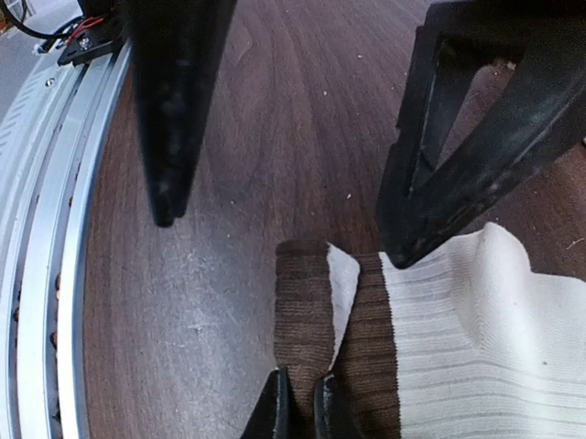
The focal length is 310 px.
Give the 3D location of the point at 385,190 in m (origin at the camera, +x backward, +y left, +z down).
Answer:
(-0.082, -0.024, -0.007)

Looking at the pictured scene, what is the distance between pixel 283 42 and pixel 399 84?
8.7 cm

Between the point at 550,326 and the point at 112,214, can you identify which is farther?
the point at 112,214

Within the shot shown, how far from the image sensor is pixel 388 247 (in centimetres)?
7.6

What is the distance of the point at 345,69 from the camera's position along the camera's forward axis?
17.6 cm

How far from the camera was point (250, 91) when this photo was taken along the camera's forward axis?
0.169 meters

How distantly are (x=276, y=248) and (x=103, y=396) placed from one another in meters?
0.096

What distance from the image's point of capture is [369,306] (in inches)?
4.29

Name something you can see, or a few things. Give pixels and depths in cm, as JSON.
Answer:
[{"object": "cuff", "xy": [301, 302], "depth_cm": 10.7}]

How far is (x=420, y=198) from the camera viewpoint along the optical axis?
0.223ft

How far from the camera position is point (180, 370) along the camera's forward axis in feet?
0.328

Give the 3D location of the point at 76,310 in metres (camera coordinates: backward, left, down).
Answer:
(-0.110, 0.098, 0.041)

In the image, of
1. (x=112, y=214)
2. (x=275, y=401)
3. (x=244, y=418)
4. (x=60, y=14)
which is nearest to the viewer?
(x=275, y=401)

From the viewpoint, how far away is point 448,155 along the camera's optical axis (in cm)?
14.3

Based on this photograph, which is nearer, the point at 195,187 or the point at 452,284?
the point at 452,284

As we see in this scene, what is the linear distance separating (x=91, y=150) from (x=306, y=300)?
0.493ft

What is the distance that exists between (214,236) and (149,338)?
0.050 m

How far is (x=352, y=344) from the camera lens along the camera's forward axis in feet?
0.336
